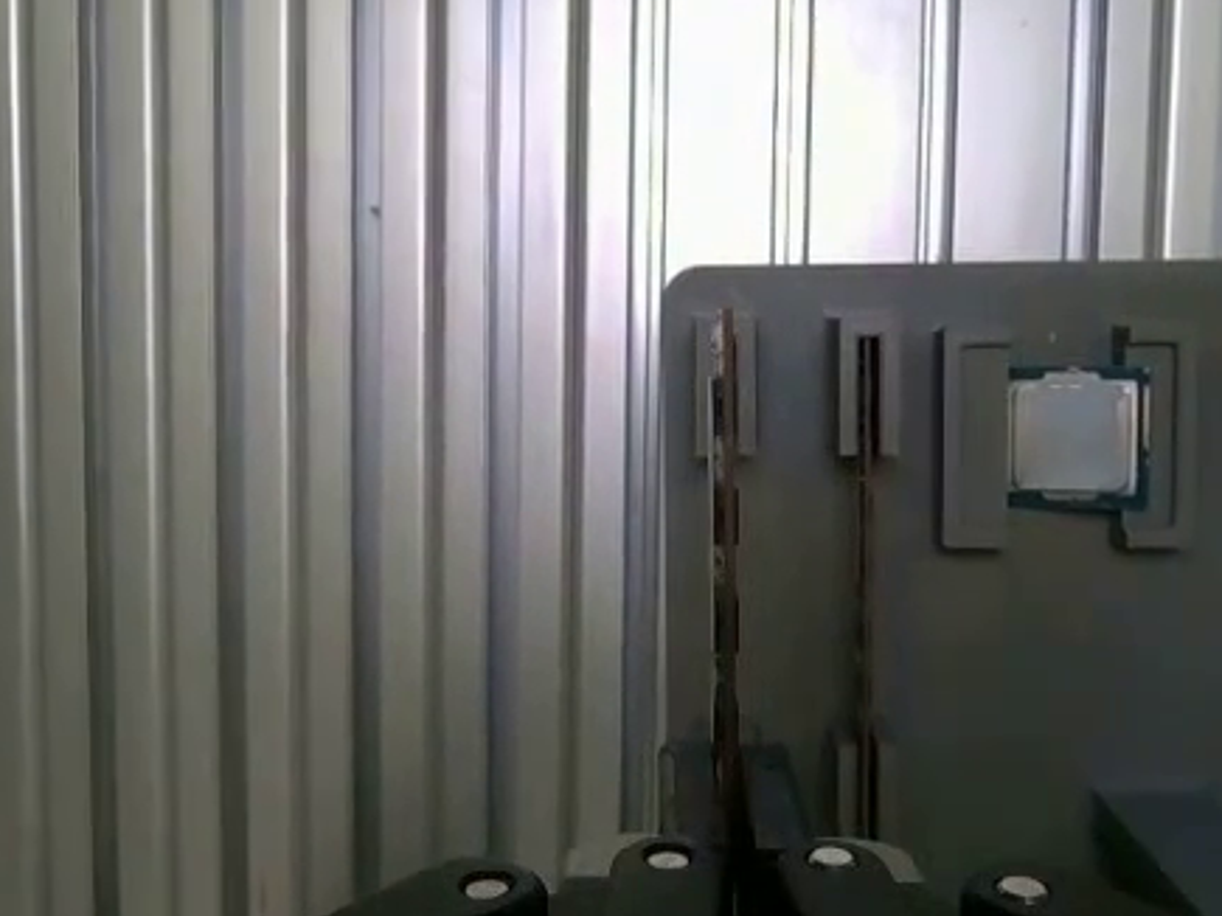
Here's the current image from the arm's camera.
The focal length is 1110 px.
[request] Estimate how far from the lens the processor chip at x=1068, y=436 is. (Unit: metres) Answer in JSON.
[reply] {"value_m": 0.286}
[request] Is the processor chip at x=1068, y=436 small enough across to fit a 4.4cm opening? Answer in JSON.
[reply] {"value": true}
